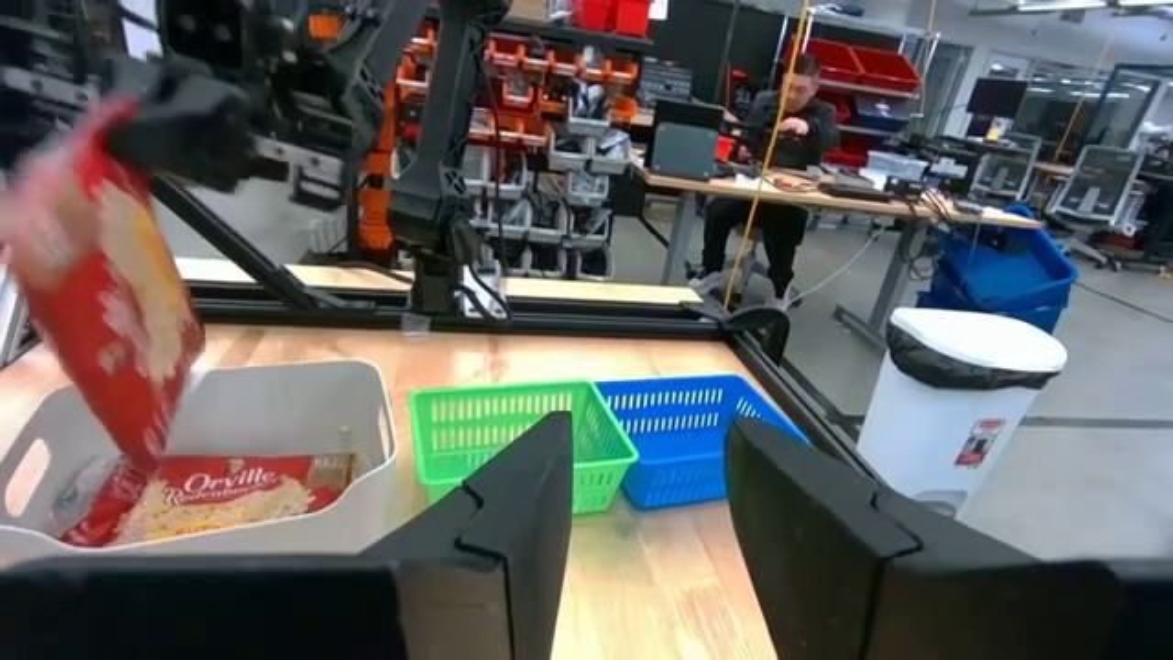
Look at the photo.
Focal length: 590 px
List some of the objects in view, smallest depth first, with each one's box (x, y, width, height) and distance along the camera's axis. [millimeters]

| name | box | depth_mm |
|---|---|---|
| wooden desk | [0, 326, 775, 334] | 397 |
| white plastic bin | [0, 361, 398, 205] | 436 |
| green plastic basket | [409, 381, 229, 132] | 478 |
| blue plastic crate | [597, 374, 211, 136] | 550 |
| wooden desk | [176, 258, 524, 46] | 720 |
| white trash can | [858, 308, 209, 209] | 1540 |
| blue plastic crate | [916, 292, 149, 42] | 2726 |
| blue plastic crate | [937, 227, 141, 85] | 2771 |
| computer monitor | [966, 77, 62, 42] | 4631 |
| red storage bin | [806, 38, 59, 44] | 4732 |
| red storage bin | [852, 46, 70, 46] | 4761 |
| computer monitor | [1050, 145, 94, 79] | 4801 |
| computer monitor | [971, 132, 70, 68] | 4840 |

